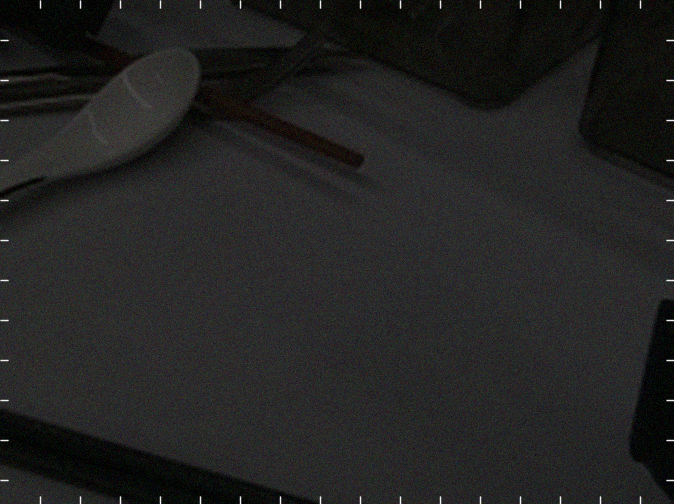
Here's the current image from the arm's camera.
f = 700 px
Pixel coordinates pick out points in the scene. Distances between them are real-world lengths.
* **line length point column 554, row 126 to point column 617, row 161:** 0.024 m.
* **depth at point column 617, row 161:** 0.222 m.
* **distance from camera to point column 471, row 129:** 0.238 m.
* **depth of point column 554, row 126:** 0.236 m.
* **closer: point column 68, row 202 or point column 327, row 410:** Point column 327, row 410.
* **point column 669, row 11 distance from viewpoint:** 0.187 m.
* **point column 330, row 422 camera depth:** 0.164 m.
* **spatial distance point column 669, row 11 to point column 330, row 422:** 0.132 m.
